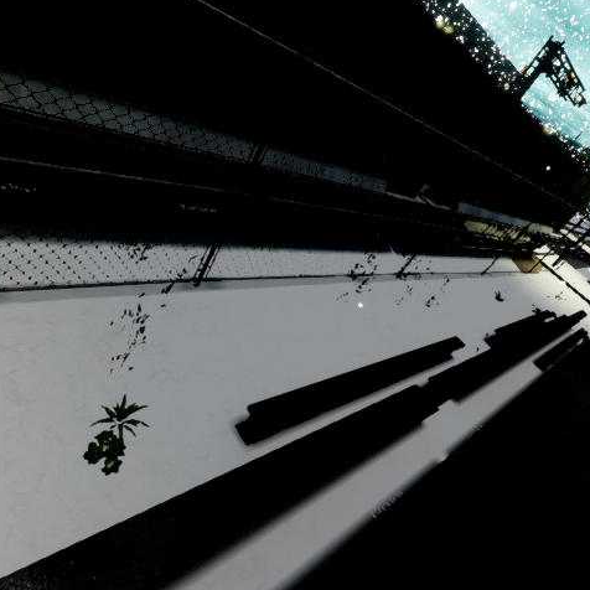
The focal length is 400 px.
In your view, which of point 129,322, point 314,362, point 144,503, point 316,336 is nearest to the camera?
point 144,503

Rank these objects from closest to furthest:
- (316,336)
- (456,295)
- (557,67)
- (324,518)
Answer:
(324,518), (316,336), (456,295), (557,67)

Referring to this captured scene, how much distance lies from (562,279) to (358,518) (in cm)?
1967

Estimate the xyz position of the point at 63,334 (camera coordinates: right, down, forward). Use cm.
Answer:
(-224, 38, 406)

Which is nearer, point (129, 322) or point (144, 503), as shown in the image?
point (144, 503)

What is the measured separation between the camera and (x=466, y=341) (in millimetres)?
8397

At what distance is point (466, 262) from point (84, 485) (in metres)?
12.0

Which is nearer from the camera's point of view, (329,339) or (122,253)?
(122,253)

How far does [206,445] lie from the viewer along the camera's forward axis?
12.7ft

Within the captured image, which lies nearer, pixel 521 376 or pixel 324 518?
pixel 324 518

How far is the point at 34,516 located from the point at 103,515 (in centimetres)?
44

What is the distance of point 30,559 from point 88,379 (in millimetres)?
1453

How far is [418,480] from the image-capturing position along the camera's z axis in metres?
4.79

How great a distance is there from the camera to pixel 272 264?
6652 millimetres

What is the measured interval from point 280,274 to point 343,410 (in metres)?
2.55

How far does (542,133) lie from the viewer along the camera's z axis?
9.80 metres

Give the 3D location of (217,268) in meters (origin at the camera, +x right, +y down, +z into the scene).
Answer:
(-1.10, -0.39, 5.85)

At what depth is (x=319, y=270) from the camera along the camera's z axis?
733 centimetres

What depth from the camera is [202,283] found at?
554 centimetres

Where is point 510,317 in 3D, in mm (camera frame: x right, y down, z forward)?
(6189, 660, 10955)

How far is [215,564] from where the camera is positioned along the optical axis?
3.17 meters

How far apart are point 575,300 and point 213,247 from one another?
18.3 m

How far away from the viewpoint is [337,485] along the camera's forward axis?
422 cm
